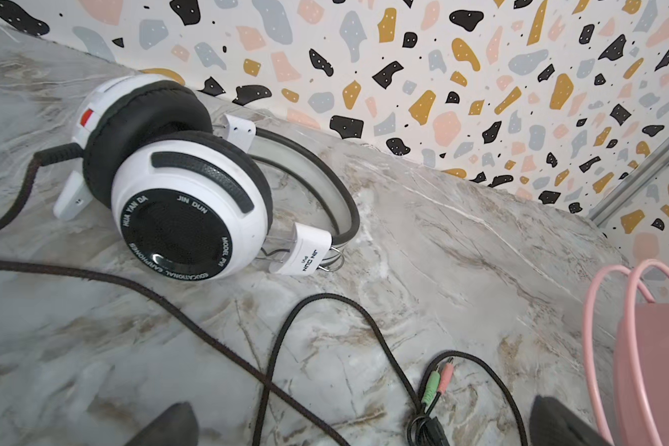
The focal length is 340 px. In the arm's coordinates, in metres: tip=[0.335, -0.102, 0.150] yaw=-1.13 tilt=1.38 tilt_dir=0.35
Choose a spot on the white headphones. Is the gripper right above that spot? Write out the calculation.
White headphones: pixel (179, 181)
Going straight down, the gripper lands: below the image
Gap right in the image: about -0.095 m
Gap up in the image: about 0.130 m
Image right, in the arm's axes = (cos(yaw), sin(yaw)) = (cos(-1.13), sin(-1.13)) = (0.427, -0.904)
Image up, in the arm's axes = (-sin(yaw), cos(yaw)) = (0.904, 0.427)
Move = gap right * image right + gap up * image up = -0.095 * (0.427, -0.904) + 0.130 * (0.904, 0.427) = (0.077, 0.141) m
New position = tip + move = (0.335, -0.102) + (0.077, 0.141) = (0.412, 0.039) m
Length of the move = sqrt(0.077^2 + 0.141^2) = 0.161 m
Lined up (within 0.02 m)? 0.161 >= 0.02, so no
